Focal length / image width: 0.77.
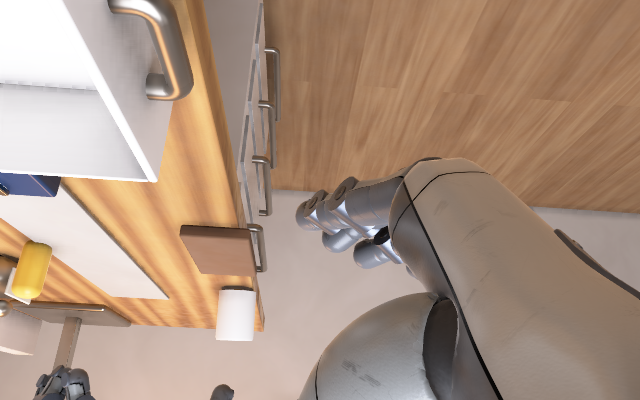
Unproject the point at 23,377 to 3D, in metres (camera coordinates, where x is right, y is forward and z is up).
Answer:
(-1.143, 1.914, -0.684)

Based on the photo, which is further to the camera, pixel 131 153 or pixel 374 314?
pixel 131 153

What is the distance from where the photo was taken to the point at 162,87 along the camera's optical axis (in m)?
0.292

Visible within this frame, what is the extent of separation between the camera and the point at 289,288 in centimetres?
212.2

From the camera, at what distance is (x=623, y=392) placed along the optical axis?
0.066 meters

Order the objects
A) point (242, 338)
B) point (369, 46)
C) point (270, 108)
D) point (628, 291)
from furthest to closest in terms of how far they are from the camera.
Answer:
point (369, 46)
point (270, 108)
point (242, 338)
point (628, 291)

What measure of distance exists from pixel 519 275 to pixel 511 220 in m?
0.020

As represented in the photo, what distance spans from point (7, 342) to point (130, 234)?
0.739 metres

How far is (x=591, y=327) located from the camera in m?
0.074

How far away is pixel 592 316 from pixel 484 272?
21mm

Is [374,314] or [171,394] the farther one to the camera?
[171,394]

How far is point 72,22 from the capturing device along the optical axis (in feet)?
0.650

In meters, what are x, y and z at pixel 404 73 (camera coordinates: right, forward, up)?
(0.257, 1.507, 0.384)

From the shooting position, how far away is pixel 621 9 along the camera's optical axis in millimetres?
1244

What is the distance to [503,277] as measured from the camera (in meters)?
0.090

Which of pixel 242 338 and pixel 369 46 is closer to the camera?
pixel 242 338

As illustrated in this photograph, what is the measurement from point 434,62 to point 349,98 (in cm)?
30.7

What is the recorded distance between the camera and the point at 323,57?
1.457 m

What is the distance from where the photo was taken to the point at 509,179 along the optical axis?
211.4 cm

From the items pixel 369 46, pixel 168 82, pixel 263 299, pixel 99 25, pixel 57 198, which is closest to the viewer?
pixel 99 25

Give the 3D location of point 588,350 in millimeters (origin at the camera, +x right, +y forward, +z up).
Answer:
(39, 72, -22)

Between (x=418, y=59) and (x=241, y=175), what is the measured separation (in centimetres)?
69.9

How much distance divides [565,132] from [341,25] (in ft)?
3.112
